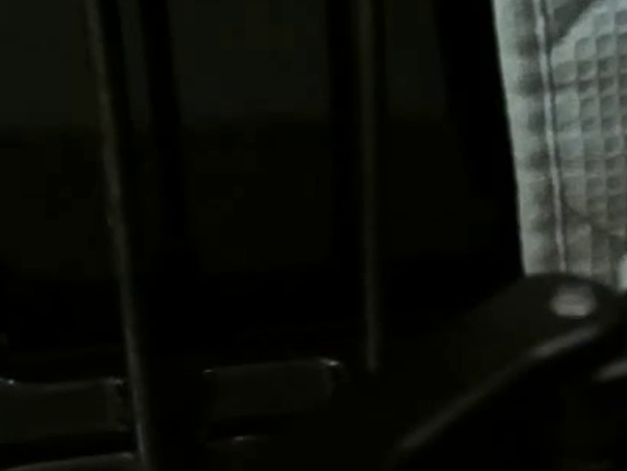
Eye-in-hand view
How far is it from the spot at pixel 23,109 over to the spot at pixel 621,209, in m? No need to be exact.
Approximately 0.14 meters.
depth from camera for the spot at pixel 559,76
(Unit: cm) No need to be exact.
Approximately 22 centimeters.
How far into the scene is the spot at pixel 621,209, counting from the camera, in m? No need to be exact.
Approximately 0.24 meters.
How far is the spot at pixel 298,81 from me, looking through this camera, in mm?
Approximately 290 millimeters.
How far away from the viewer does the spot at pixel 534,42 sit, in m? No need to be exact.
Approximately 0.22 meters.
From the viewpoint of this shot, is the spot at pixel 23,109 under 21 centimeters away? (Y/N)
N.
